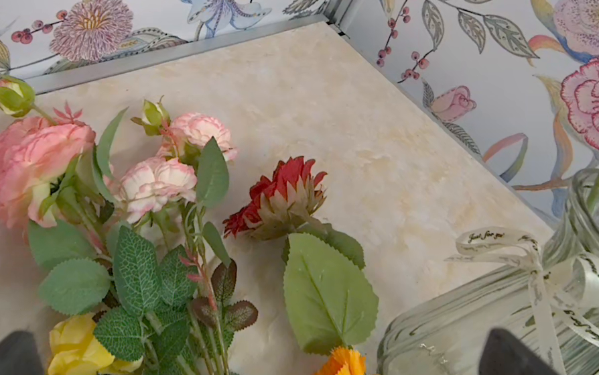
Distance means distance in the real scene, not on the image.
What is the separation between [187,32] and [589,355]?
48.6cm

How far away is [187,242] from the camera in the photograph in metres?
0.35

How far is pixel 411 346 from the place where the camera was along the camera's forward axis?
1.258 ft

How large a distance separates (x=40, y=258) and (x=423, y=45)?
64.2 centimetres

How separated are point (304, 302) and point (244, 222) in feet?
0.24

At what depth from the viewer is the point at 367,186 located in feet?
1.73

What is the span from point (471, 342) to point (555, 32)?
1.551ft

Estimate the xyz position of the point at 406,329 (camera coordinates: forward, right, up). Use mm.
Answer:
(389, 82, -100)

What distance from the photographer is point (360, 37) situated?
0.80m

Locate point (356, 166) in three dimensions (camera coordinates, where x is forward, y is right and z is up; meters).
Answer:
(0.540, 0.064, 0.027)

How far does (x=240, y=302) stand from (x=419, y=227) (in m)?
0.25

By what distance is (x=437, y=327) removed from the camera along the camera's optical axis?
359mm

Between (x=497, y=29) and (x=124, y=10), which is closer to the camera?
(x=124, y=10)

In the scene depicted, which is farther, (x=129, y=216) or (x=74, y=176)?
(x=129, y=216)

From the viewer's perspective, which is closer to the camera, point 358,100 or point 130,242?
point 130,242

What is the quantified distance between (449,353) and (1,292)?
310 mm

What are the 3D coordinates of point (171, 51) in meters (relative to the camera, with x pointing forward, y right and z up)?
(0.521, -0.157, 0.156)

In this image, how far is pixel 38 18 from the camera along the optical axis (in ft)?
1.24

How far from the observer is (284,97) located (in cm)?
55.5

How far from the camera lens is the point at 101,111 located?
415mm

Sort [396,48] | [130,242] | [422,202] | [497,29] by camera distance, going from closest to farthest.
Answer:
[130,242], [422,202], [497,29], [396,48]

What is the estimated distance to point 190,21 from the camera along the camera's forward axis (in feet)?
1.75

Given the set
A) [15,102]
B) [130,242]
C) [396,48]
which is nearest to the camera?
[130,242]
